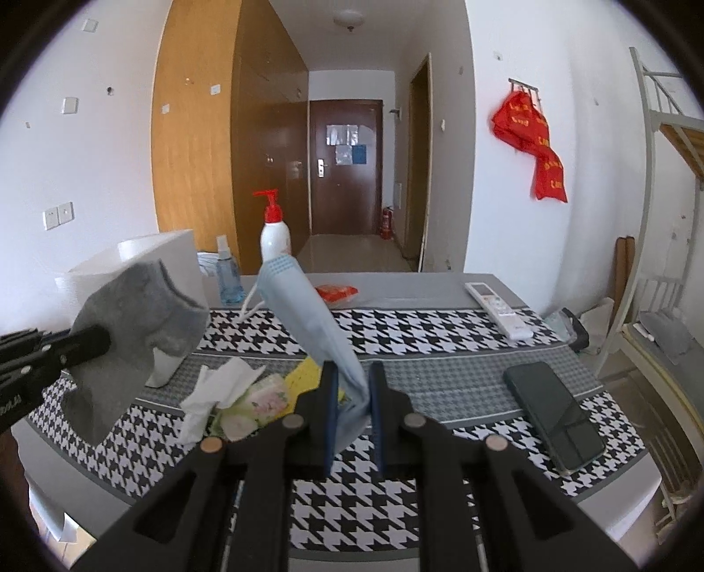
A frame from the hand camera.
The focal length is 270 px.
Which has the lower depth value, the small blue spray bottle @ [228, 277] or the houndstooth cloth @ [396, 335]? Use a full sentence.
=> Comparing how far the small blue spray bottle @ [228, 277] and the houndstooth cloth @ [396, 335] are from the camera, the nearer is the houndstooth cloth.
How far is the crumpled white tissue @ [215, 391] from the floral packet @ [264, 401]? Use a full sentence.
=> A string stretched from the crumpled white tissue @ [215, 391] to the floral packet @ [264, 401] would measure 50 mm.
The crumpled white tissue @ [215, 391] is it farther from camera than point [262, 318]? Return a boolean.
=> False
Need the closer of the floral packet @ [264, 401] and the light blue face mask @ [307, 317] to the camera. Use a full sentence.
=> The floral packet @ [264, 401] and the light blue face mask @ [307, 317] differ in depth, and the closer of them is the light blue face mask.
Please report the distance between the lens and point [530, 377]. Use a full sentence.
=> The z-distance from the camera to point [530, 377] is 272 mm.
For this image, determine the depth of point [317, 77]. Use a full sentence.
=> In this image, the depth of point [317, 77] is roughly 2858 mm.
Is point [405, 237] further back in the scene than point [245, 174]? Return a boolean.
=> True
